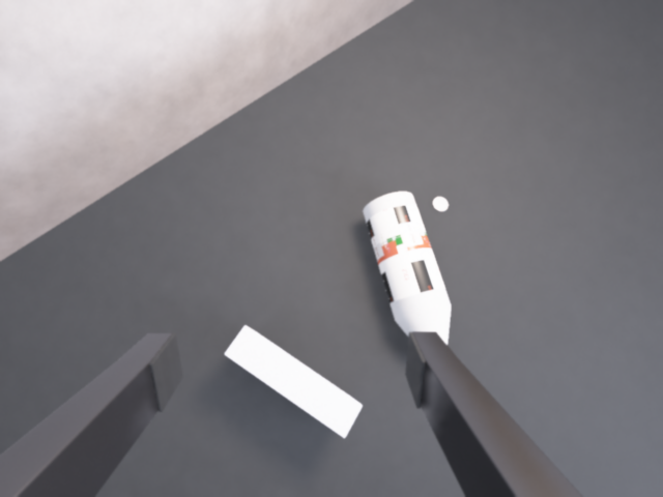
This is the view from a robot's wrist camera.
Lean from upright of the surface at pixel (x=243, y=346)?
90 degrees.
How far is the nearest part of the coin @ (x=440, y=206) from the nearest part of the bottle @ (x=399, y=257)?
4 cm.
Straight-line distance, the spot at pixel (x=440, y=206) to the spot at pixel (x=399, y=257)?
12 cm.
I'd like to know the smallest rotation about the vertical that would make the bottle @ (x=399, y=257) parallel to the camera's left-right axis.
76 degrees.
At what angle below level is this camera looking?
71 degrees.
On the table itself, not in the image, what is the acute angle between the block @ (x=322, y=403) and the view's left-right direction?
33 degrees.
